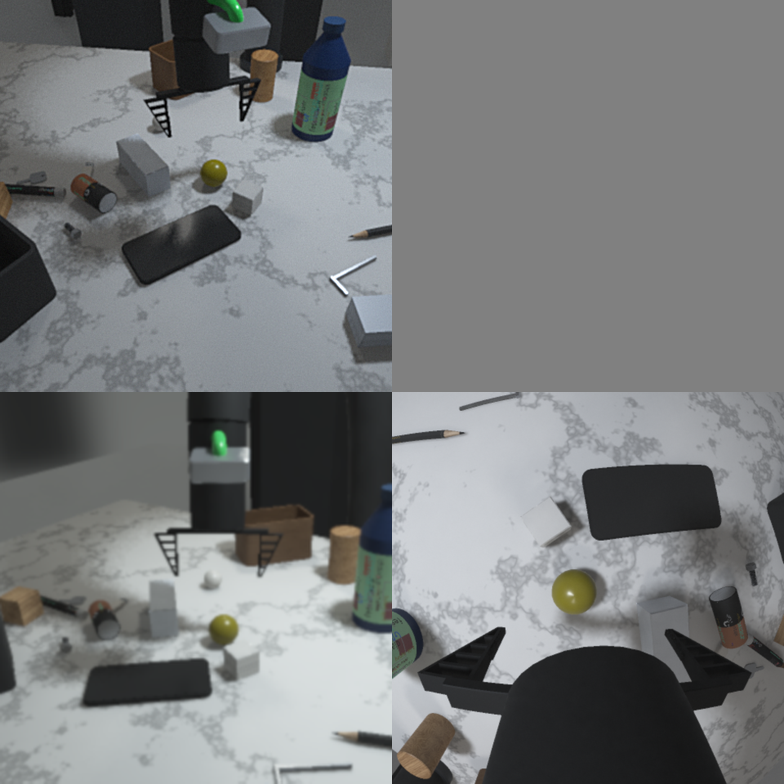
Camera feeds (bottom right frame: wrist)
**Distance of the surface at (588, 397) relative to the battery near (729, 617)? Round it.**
Approximately 27 cm.

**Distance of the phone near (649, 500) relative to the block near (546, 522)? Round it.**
Approximately 10 cm.

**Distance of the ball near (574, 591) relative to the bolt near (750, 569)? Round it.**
Approximately 21 cm.

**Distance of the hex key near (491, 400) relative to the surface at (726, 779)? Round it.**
Approximately 71 cm.

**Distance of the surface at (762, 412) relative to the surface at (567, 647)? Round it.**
Approximately 42 cm.

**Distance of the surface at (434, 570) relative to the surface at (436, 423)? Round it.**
Approximately 17 cm.

